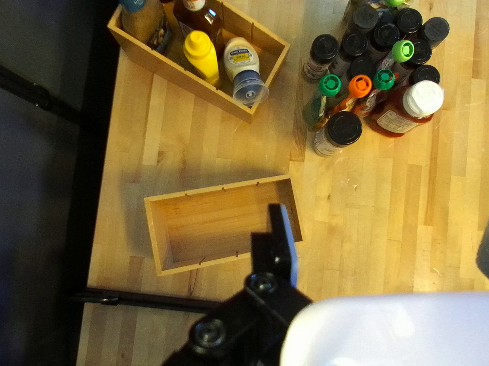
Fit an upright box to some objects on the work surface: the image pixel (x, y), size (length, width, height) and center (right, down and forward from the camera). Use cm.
1. orange-capped sauce bottle: [360, 86], [9.0, 3.0, 15.7], [15.5, -11.9, 61.8] cm
2. ketchup bottle with white cap: [408, 107], [6.5, 5.9, 14.9], [26.7, -11.6, 62.3] cm
3. black-capped spice jar: [343, 128], [5.6, 5.4, 12.6], [15.4, -7.8, 63.0] cm

